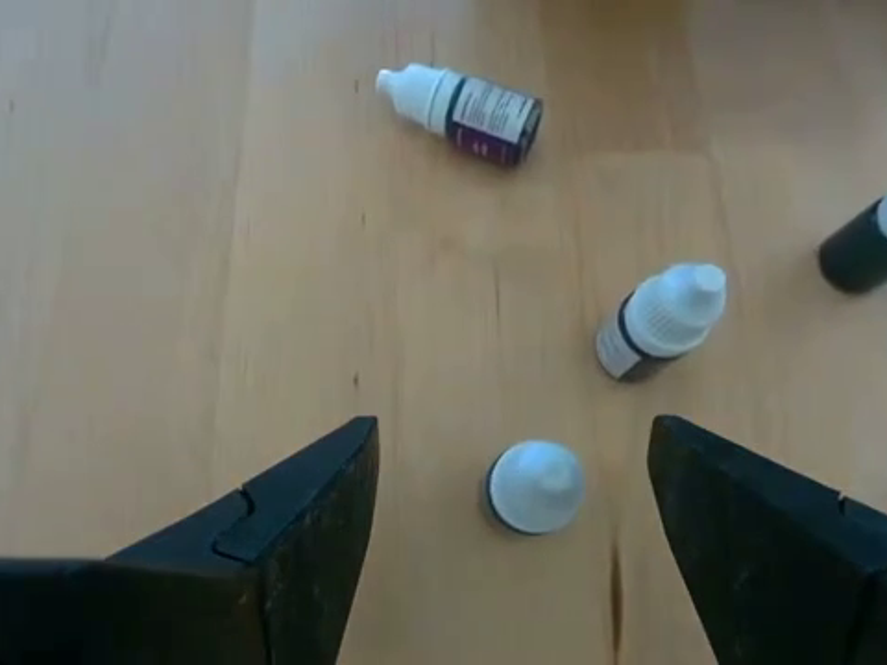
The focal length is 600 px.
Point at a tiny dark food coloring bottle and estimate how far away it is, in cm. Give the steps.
Position in the image: (468, 109)
Endpoints: (377, 83), (534, 137)
Apparent span = √((534 - 377)² + (137 - 83)²) = 166 px
Physical span ≈ 4.8 cm
Distance from the camera = focal length × physical span / apparent span = 600 × 4.8 / 166 = 17.3 cm
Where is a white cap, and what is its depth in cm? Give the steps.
Position in the image: (534, 477)
Endpoints: (489, 495), (580, 479)
Apparent span = √((580 - 489)² + (495 - 479)²) = 92 px
Physical span ≈ 2.1 cm
Distance from the camera = focal length × physical span / apparent span = 600 × 2.1 / 92 = 13.7 cm
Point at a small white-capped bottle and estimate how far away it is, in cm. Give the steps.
Position in the image: (669, 313)
Endpoints: (642, 285), (685, 354)
Apparent span = √((685 - 642)² + (354 - 285)²) = 81 px
Physical span ≈ 1.8 cm
Distance from the camera = focal length × physical span / apparent span = 600 × 1.8 / 81 = 13.3 cm
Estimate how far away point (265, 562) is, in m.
0.060
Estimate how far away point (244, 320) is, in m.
0.157
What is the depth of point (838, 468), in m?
0.146
